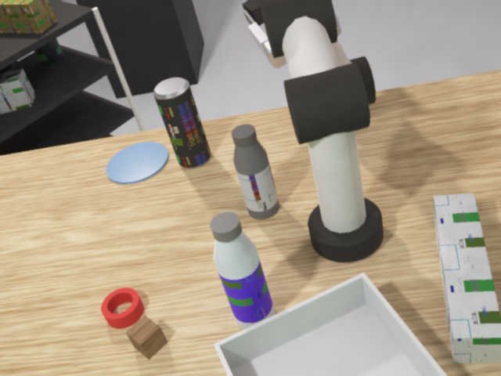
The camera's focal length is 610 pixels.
[INFO] pixel <313, 121> depth (from camera): 59.9 cm.
[INFO] pixel <315, 234> depth: 71.9 cm.
[INFO] camera depth of the cube located at <146, 337>: 66.2 cm.
[INFO] the can located at <182, 122> camera range: 87.2 cm.
